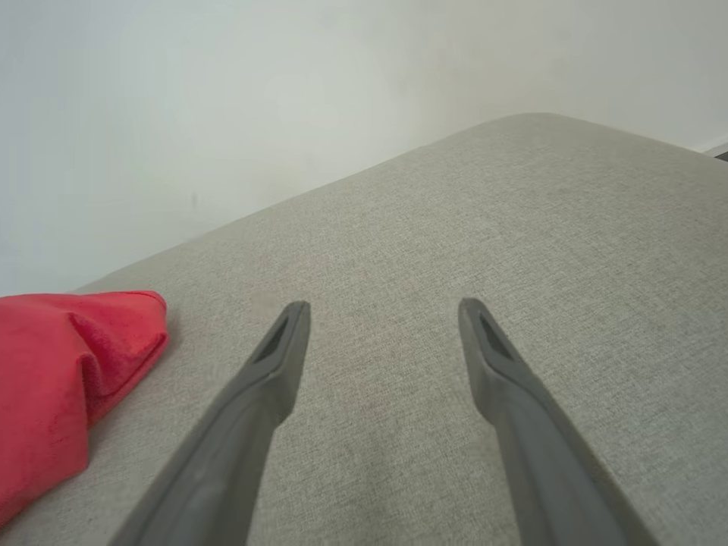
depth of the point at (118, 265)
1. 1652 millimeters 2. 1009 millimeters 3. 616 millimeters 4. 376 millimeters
3
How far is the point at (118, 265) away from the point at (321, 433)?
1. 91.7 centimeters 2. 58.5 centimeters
2
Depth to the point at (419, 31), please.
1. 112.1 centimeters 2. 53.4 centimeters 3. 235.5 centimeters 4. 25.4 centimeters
2
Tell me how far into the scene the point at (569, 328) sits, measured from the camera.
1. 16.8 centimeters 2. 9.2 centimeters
1
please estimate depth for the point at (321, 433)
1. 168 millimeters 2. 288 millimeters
1
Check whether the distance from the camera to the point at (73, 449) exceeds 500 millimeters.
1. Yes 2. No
2
